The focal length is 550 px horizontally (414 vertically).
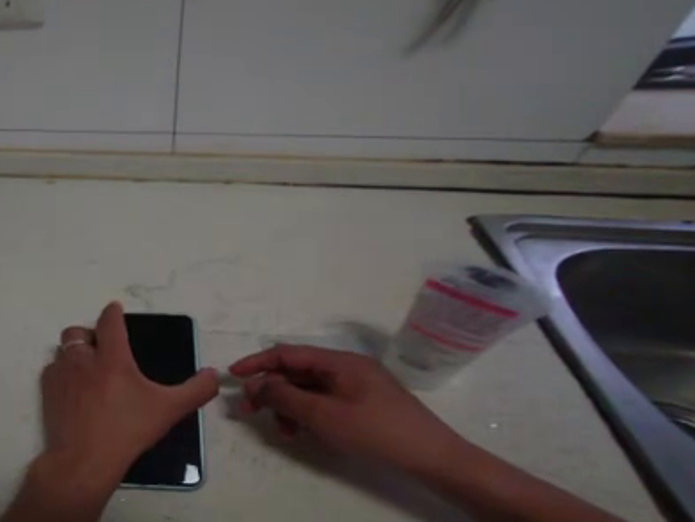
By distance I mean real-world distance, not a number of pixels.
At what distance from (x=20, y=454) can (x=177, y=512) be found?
0.381 feet

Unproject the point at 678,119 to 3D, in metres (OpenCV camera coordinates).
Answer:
(0.307, -0.193, 0.780)

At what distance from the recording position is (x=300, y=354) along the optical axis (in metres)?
0.37

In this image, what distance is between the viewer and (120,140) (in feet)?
2.14

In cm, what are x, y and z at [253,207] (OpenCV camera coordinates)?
(-10.5, -8.6, 68.4)

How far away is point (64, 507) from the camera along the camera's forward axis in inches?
10.79

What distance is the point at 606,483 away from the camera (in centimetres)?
45.0

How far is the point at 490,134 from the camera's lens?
29.39 inches

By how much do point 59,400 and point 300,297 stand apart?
0.27 metres

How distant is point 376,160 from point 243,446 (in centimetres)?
49.6

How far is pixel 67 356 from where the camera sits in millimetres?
345

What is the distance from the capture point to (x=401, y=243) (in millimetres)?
657

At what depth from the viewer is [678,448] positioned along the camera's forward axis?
50.3cm

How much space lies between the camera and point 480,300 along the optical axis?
0.41 metres

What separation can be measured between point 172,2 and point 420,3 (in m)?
0.23

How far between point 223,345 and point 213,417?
0.09 metres

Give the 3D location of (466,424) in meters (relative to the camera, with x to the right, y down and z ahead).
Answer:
(0.074, 0.153, 0.460)
